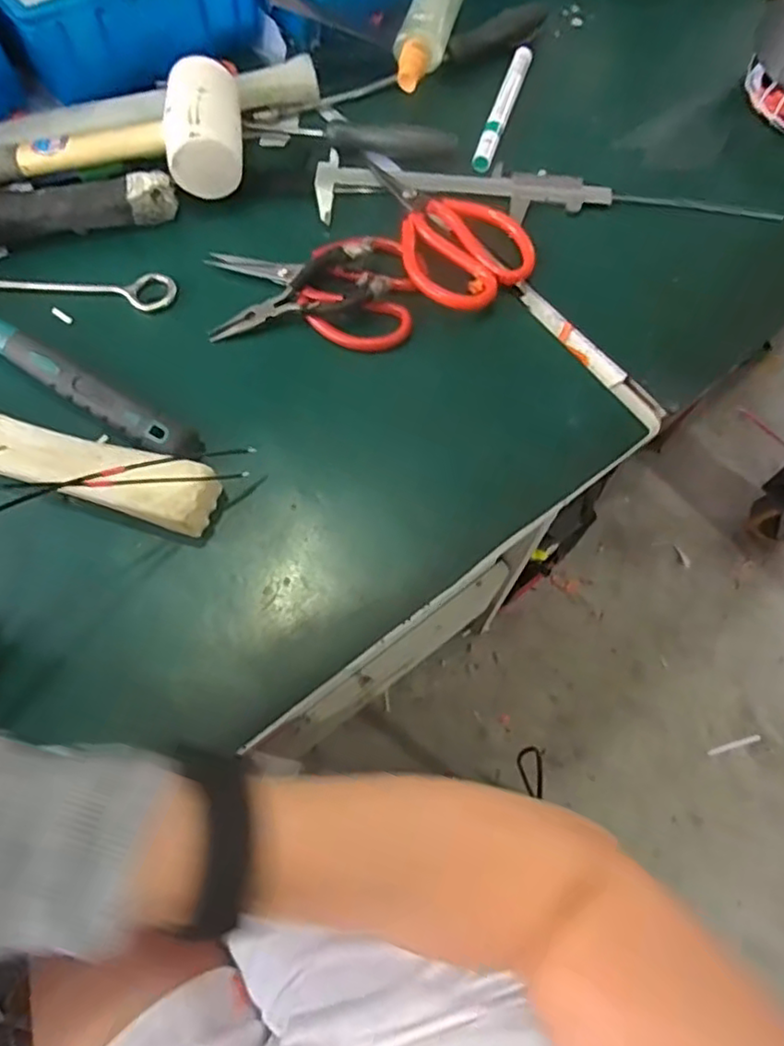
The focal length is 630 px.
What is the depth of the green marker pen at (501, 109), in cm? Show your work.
Edges: (526, 46), (477, 173)
True size across the view ≈ 11.5 cm
Apparent size = sqrt((526 - 477)^2 + (173 - 46)^2) = 136 px
Depth = focal length * true size / apparent size = 630 * 11.5 / 136 = 53.3 cm
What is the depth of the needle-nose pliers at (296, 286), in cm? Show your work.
Edges: (211, 342), (382, 278)
True size across the view ≈ 13.1 cm
Apparent size = sqrt((382 - 211)^2 + (342 - 278)^2) = 183 px
Depth = focal length * true size / apparent size = 630 * 13.1 / 183 = 45.1 cm
